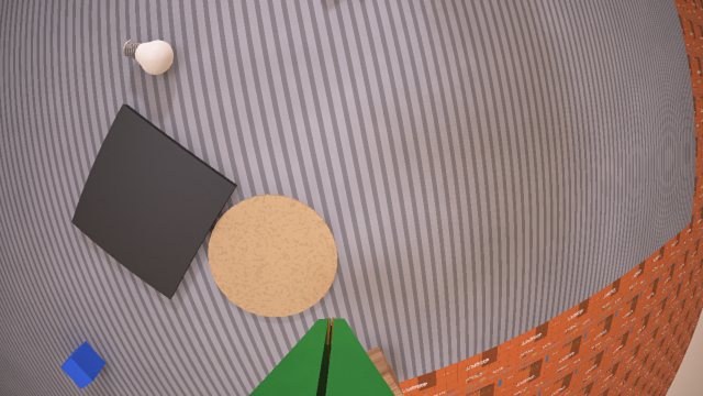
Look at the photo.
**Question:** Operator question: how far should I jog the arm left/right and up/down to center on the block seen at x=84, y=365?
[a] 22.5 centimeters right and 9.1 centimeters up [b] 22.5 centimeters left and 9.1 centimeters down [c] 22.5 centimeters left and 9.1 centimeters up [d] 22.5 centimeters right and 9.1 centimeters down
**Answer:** b

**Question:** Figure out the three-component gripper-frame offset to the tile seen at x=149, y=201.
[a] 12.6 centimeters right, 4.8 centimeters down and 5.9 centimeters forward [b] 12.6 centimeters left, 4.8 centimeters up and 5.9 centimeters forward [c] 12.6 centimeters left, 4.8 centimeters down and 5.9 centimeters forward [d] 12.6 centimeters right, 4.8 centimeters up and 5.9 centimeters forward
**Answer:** b

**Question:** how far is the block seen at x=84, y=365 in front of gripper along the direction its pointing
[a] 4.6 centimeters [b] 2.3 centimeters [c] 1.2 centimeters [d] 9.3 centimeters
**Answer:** b

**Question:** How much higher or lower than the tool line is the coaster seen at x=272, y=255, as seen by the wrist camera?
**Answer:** 0.7 centimeters up

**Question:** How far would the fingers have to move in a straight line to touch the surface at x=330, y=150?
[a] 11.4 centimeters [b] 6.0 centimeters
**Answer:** a

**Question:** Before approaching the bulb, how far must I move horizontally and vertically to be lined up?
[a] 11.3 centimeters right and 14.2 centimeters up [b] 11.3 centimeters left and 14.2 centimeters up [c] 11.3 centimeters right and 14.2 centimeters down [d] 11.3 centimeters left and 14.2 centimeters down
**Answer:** b

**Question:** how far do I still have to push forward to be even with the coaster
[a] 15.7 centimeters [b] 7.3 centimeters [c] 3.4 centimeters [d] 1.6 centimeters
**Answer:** b

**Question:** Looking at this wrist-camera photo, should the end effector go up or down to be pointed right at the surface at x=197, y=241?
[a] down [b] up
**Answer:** b

